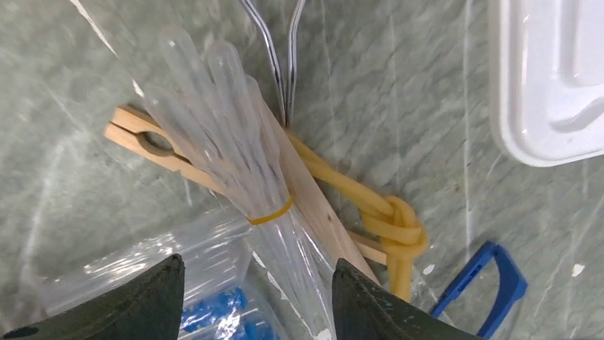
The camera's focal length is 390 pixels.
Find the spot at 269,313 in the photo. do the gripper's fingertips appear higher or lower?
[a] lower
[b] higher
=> [b]
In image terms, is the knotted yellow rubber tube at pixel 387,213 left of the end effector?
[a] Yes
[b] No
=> [b]
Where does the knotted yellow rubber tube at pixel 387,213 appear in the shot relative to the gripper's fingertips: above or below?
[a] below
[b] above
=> [b]
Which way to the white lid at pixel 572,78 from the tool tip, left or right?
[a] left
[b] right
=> [b]
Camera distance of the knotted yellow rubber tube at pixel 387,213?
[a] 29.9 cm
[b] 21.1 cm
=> [b]
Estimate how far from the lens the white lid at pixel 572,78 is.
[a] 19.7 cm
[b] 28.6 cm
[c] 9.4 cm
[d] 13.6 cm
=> [a]
